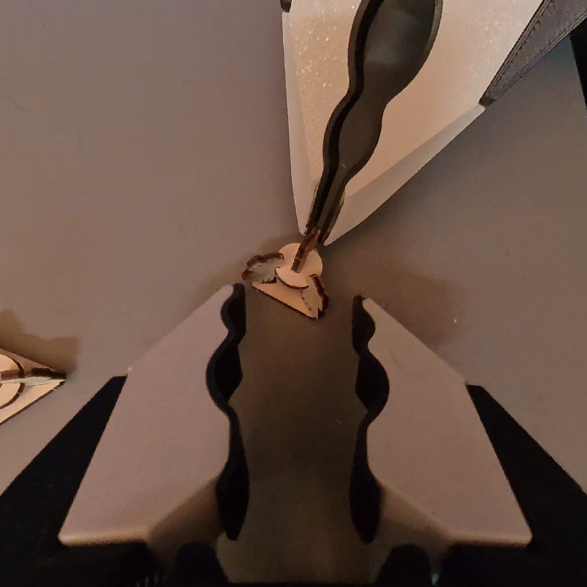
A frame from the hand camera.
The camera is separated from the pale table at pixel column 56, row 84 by 0.178 m.
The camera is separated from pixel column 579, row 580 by 0.052 m.
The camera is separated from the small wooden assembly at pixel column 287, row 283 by 0.149 m.
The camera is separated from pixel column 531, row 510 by 0.062 m.
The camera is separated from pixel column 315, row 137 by 0.131 m.
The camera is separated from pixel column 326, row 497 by 0.136 m.
